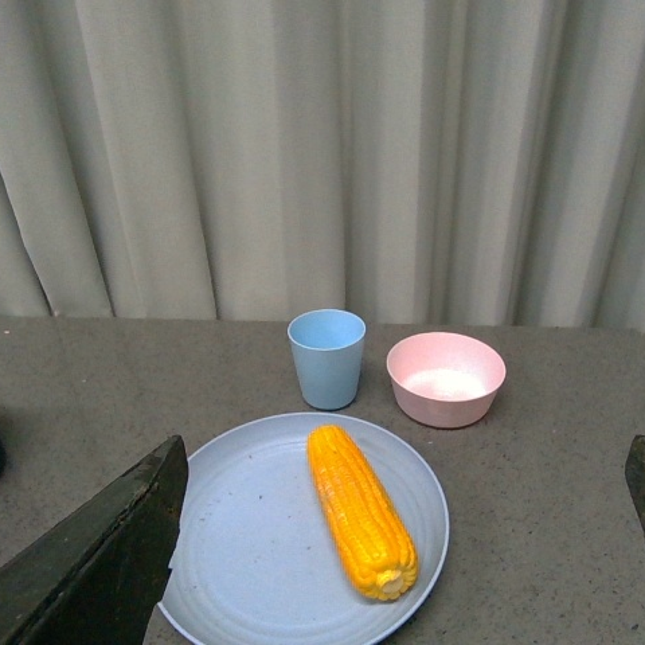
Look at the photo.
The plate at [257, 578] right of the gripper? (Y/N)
N
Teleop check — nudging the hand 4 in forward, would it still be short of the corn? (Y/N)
Y
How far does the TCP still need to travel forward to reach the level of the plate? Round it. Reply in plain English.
About 7 in, forward only.
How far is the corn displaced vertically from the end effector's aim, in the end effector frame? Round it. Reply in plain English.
I'd say 9 in down.
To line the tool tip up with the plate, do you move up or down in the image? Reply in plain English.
Down, as the camera sees it.
